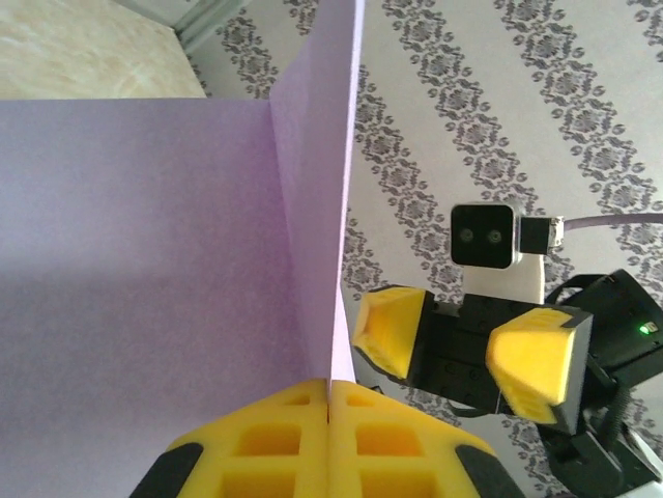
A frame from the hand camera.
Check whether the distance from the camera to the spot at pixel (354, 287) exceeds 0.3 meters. Yes
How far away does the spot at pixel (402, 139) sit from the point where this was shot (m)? 0.657 meters or so.
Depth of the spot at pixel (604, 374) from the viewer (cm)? Maybe 28.1 centimeters.
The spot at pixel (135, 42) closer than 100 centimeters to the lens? Yes
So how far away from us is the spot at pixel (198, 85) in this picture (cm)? Looks like 66.7 centimeters.
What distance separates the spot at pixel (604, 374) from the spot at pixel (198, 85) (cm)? About 66.4 centimeters.
